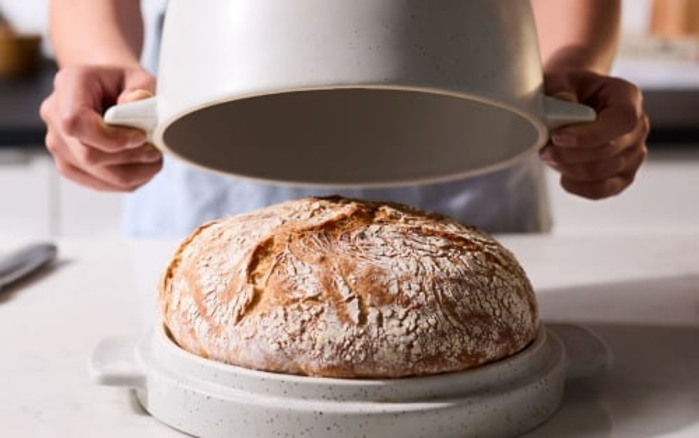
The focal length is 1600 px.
[request] Report the longest visible dimension of the loaf of bread. Answer in inches.
[reply] roughly 8.5 inches
[request] camera to the loaf of bread distance pls
Answer in inches.
[reply] roughly 35.8 inches
